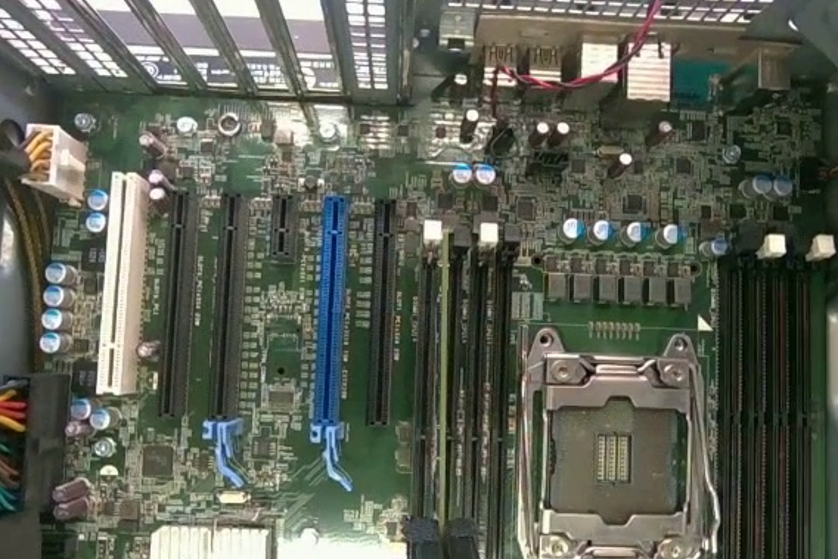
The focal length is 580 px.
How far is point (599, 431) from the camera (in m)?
0.24
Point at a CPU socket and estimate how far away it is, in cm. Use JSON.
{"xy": [611, 462], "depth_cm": 23.6}
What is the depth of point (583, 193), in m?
0.25
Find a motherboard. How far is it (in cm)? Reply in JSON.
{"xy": [533, 320], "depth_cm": 24.1}
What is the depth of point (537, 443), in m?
0.24
